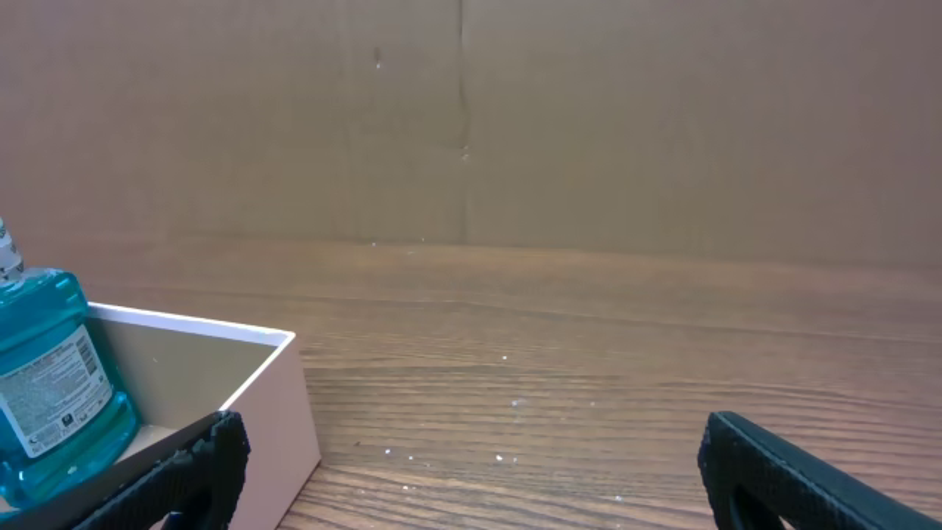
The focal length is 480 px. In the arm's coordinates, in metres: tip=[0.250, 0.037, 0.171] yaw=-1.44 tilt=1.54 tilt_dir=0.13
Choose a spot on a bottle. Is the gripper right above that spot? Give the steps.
Bottle: at (53, 384)
Spot straight below the gripper: below the picture
Gap right in the picture ≈ -0.244 m
Gap up in the picture ≈ 0.144 m
Picture right, in the arm's axes = (cos(yaw), sin(yaw)) = (cos(-1.44), sin(-1.44)) = (0.130, -0.991)
Picture up, in the arm's axes = (-sin(yaw), cos(yaw)) = (0.991, 0.130)
Move = gap right · picture right + gap up · picture up = -0.244 · (0.130, -0.991) + 0.144 · (0.991, 0.130) = (0.111, 0.261) m
Target = tip + move = (0.250, 0.037) + (0.111, 0.261) = (0.361, 0.298) m
Length of the move = √(0.111² + 0.261²) = 0.284 m
Lined up (within 0.02 m)? 0.284 ≥ 0.02, so no
